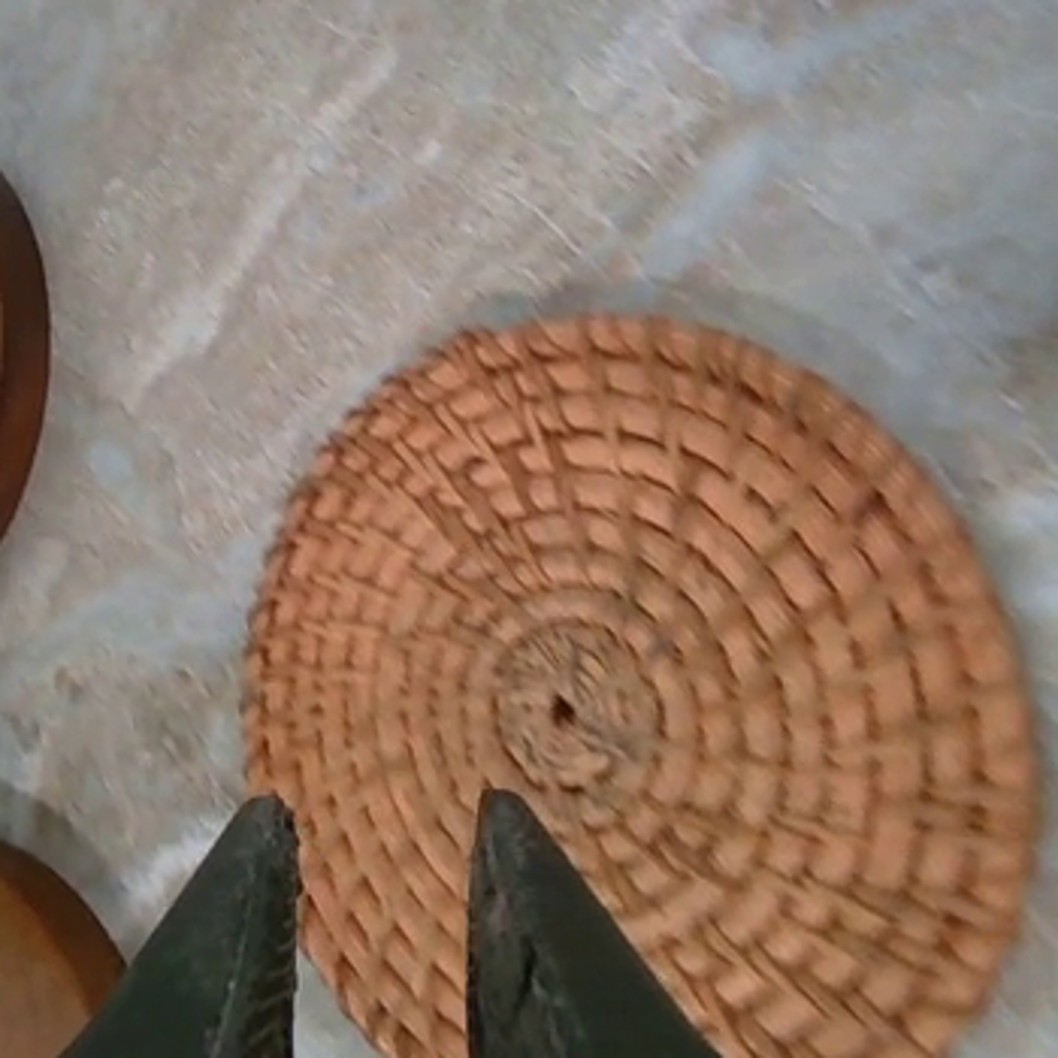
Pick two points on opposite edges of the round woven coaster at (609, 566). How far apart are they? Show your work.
Real span ≈ 10.4 cm
Opposite edges: (249, 691), (1032, 750)
Apparent span = √((1032 − 249)² + (750 − 691)²) = 785 px
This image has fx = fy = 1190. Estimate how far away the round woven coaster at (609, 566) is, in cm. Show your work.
Depth = focal length × real span / apparent span = 1190 × 10.4 / 785 = 15.8 cm
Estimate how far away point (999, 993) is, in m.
0.124
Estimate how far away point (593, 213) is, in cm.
16.2
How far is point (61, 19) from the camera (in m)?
0.238
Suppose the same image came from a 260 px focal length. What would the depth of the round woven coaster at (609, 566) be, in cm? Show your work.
Depth = focal length × real span / apparent span = 260 × 10.4 / 785 = 3.4 cm
